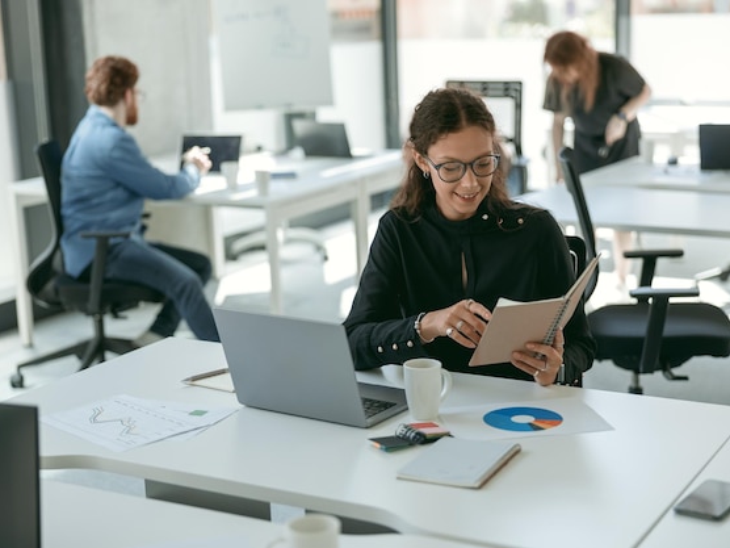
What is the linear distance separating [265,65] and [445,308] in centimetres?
394

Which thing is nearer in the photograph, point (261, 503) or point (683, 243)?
point (261, 503)

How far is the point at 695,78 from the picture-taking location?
8037 millimetres

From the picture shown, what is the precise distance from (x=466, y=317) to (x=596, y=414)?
0.34 metres

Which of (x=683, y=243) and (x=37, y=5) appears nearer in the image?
(x=37, y=5)

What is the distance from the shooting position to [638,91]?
6315 millimetres

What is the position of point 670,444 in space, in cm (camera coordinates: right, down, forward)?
(55, 31, 219)

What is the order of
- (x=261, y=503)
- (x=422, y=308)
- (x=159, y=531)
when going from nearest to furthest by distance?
1. (x=159, y=531)
2. (x=261, y=503)
3. (x=422, y=308)

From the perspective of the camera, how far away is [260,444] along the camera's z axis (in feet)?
7.43

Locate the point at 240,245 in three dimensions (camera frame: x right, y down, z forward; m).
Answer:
(-0.75, -0.17, 7.27)

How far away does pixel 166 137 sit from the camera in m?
6.66

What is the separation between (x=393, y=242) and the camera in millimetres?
2877

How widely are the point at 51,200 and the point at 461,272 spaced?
2462mm

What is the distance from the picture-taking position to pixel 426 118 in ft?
9.18

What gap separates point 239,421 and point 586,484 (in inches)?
28.8

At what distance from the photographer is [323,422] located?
2.37m

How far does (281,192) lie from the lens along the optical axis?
5.31 m

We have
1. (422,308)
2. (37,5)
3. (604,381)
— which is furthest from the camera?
(37,5)

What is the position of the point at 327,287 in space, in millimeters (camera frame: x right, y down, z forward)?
(-204, 72, 6586)

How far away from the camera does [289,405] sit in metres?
2.40

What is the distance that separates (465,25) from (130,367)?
629 cm

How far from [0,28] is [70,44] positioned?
1.16 ft

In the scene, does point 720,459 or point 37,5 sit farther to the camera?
point 37,5
